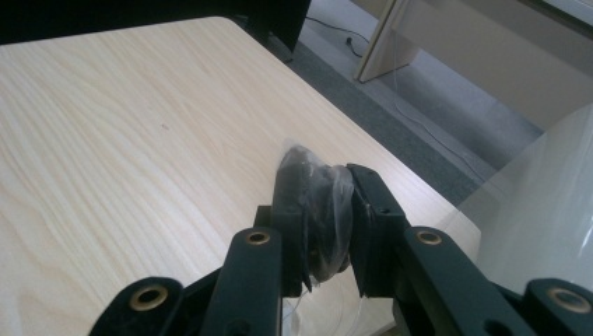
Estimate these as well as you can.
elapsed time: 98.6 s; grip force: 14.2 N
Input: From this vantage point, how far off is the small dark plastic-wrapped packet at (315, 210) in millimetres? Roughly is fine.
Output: 90 mm
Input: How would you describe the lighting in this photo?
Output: The lighting is fairly dim and soft, with the table brighter than the floor behind it.
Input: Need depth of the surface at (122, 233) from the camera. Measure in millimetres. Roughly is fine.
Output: 237 mm
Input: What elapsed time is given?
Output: The elapsed time is 98.6 s.
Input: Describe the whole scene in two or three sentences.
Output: A black two-fingered gripper holds a dark item wrapped in clear plastic above a light wood-grain tabletop with a rounded corner. Beyond the table there is a grey floor with a darker strip and thin cables running across it. A pale, glossy translucent surface is at the right, and other furniture stands in the background.
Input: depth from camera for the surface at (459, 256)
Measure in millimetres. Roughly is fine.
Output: 65 mm
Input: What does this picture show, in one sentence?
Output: It shows a black gripper pinching a dark, plastic-wrapped item over a pale wooden table.
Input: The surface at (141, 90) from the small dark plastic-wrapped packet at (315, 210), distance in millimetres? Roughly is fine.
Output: 321 mm
